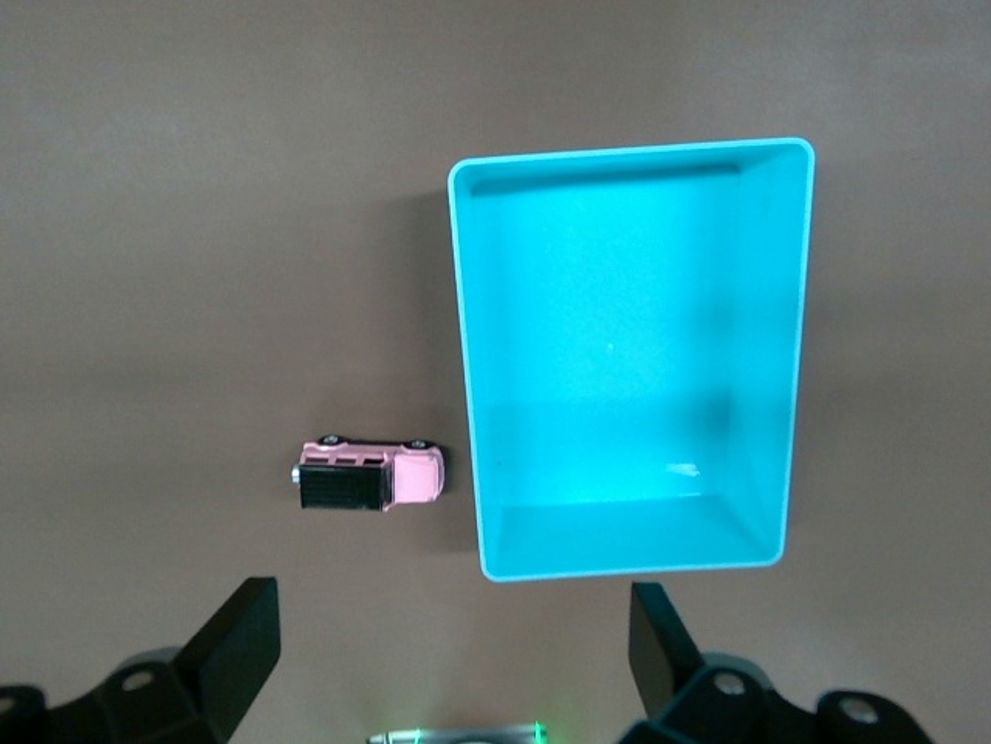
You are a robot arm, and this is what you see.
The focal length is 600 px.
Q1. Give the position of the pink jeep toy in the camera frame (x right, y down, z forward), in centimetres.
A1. (-12.4, 7.9, 47.5)

